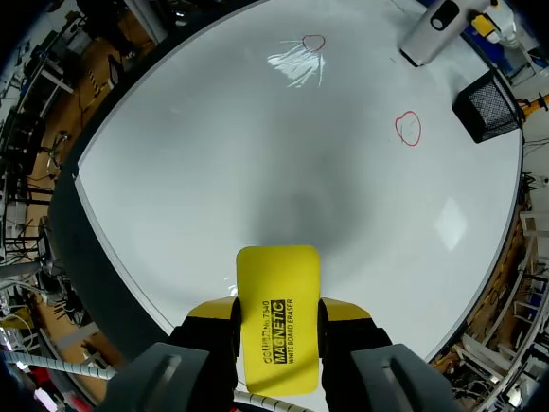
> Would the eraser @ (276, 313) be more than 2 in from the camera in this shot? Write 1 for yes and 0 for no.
1
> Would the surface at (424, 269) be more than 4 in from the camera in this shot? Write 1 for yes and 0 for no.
1
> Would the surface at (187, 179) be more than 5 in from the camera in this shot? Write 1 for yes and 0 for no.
1
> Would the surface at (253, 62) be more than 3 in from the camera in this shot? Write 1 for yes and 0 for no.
1
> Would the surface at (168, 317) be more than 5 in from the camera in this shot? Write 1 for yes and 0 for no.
1
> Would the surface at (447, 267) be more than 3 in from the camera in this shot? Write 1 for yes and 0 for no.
1
